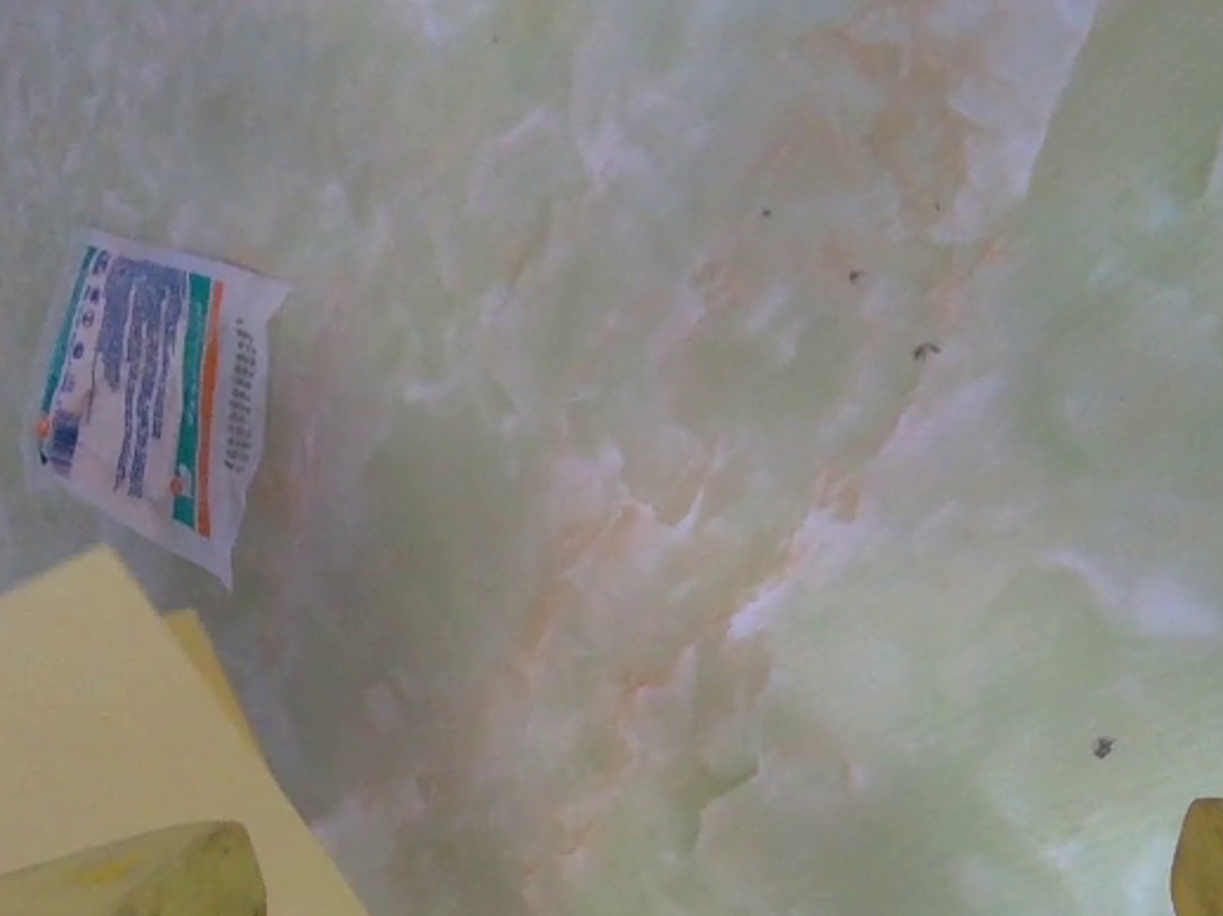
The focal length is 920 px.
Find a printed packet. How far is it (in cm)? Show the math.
Pixel: (149, 426)
Edge pixels: (122, 520), (186, 256)
Apparent size = √((186 − 122)² + (520 − 256)²) = 272 px
True size ≈ 9.2 cm
Depth = focal length × true size / apparent size = 920 × 9.2 / 272 = 31.1 cm
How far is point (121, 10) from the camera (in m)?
0.301
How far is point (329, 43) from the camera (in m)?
0.243
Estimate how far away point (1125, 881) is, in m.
0.148
